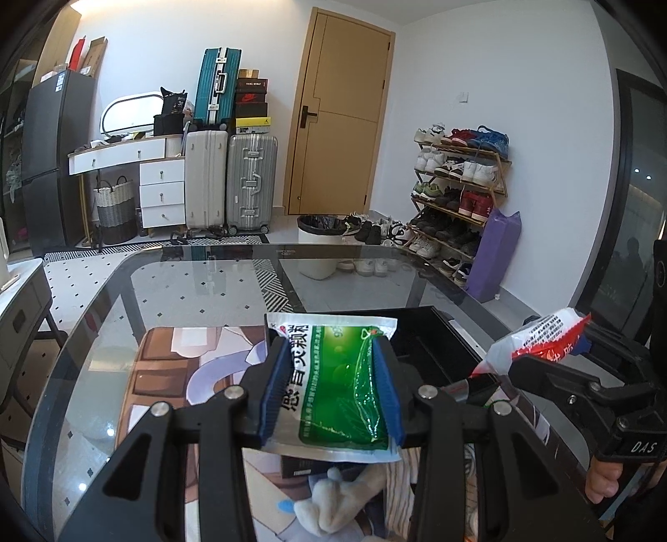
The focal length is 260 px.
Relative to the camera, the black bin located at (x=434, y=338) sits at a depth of 24.0 centimeters.
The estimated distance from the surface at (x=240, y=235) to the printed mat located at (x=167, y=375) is 168.5 centimeters.
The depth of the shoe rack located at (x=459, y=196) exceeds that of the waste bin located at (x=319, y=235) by 28.7 centimeters.
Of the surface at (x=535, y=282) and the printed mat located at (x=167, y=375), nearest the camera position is the printed mat located at (x=167, y=375).
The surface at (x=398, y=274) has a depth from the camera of 55.3 centimeters.
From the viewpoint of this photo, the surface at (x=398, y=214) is 231.5 centimeters away.
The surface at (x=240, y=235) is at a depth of 176.4 centimeters.
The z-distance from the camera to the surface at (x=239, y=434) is 6.3 centimeters.
